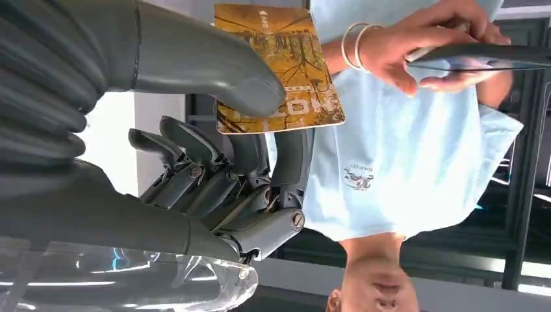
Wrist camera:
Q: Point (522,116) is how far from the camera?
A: 329.5 cm
